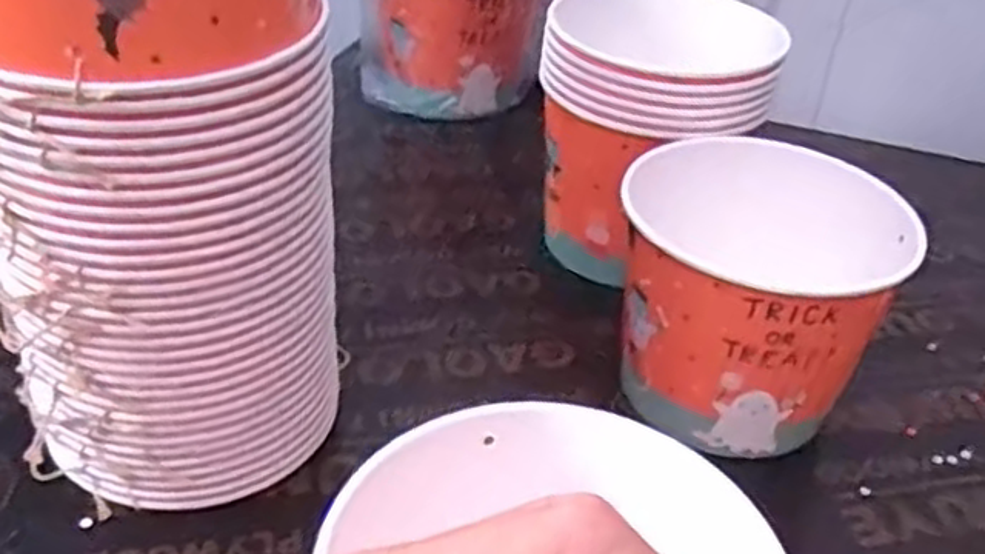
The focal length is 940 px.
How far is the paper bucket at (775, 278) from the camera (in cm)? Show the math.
Edge pixels: (765, 138), (765, 458)
Real span ~ 19.0 cm
Span in the image = 458 - 138 = 320 px
Distance = focal length * real span / span in the image = 940 * 19.0 / 320 = 55.8 cm
